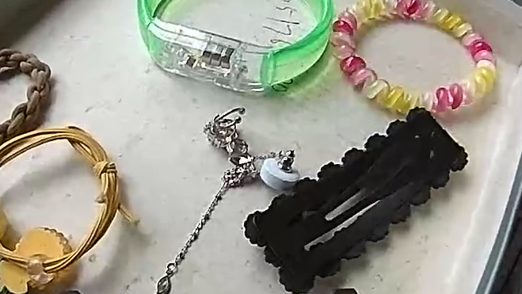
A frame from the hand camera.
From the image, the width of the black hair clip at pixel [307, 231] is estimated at 0.027m.
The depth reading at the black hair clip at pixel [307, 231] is 0.136m.
